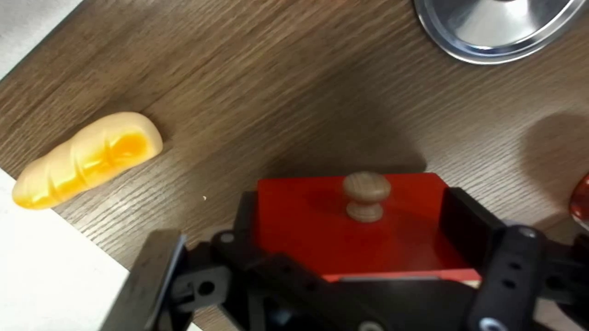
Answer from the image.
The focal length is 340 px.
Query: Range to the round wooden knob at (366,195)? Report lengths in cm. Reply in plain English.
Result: Relative to the camera, the round wooden knob at (366,195) sits at a depth of 16.3 cm.
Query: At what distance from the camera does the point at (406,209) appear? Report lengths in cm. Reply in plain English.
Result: The estimated depth of the point at (406,209) from the camera is 17.7 cm.
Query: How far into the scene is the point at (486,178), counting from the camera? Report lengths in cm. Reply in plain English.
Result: Along the camera's viewing axis, the point at (486,178) is 23.2 cm out.
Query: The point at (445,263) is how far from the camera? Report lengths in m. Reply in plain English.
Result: The depth of the point at (445,263) is 0.140 m.
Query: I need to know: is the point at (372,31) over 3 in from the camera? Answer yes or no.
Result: Yes
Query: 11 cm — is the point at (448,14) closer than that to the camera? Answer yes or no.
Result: No
